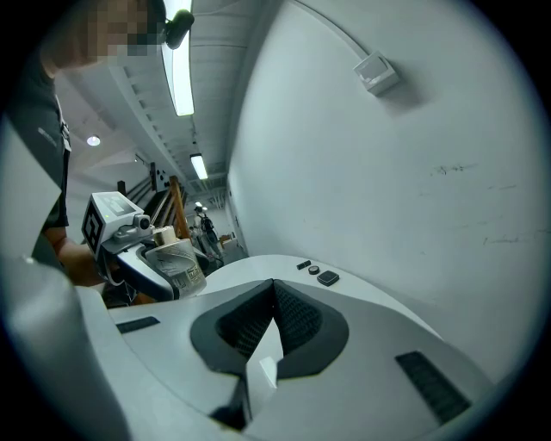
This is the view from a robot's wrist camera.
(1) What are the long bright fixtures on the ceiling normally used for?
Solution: Lighting the room
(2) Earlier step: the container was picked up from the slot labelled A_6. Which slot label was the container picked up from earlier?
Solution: A_6
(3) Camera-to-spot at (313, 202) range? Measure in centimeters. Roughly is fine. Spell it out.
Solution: Fifty-seven centimetres
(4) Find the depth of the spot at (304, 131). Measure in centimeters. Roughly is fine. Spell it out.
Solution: Forty-eight centimetres
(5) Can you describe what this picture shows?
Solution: A fisheye view from a gripper with dark ridged fingers shows a pale surface beside a white wall, with a person on the left near a second gripper-like device and a clear container.
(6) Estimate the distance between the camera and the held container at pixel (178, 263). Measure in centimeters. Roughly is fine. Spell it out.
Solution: Fourteen centimetres
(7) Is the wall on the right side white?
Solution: Yes, the wall on the right is white.
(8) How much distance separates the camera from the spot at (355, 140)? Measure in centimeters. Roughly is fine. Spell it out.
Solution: Thirty-one centimetres
